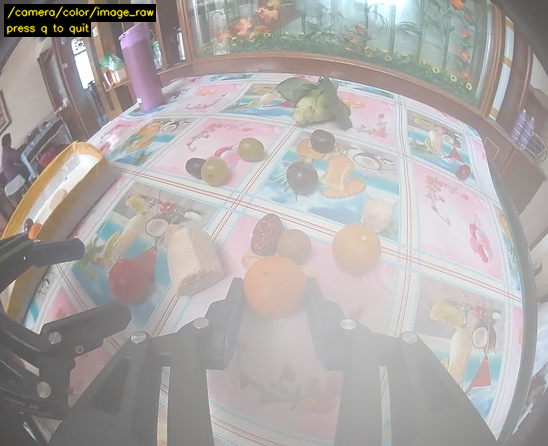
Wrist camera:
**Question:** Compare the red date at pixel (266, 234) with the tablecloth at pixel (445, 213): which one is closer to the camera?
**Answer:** The red date

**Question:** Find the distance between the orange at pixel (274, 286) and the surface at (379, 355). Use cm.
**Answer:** Around 5.9 cm

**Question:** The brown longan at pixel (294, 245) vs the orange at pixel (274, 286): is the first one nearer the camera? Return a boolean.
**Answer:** False

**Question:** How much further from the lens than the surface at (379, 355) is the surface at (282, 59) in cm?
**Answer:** Around 78.5 cm

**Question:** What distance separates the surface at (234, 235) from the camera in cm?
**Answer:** Around 15.3 cm

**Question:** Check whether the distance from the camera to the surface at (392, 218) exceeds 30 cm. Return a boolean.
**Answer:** False

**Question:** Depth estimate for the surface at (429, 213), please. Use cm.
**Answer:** Around 15.8 cm

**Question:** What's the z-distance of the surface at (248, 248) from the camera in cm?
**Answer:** Around 14.7 cm

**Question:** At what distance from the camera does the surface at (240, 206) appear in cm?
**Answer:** Around 16.8 cm

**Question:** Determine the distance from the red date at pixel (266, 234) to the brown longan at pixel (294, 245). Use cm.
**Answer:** Around 2.0 cm

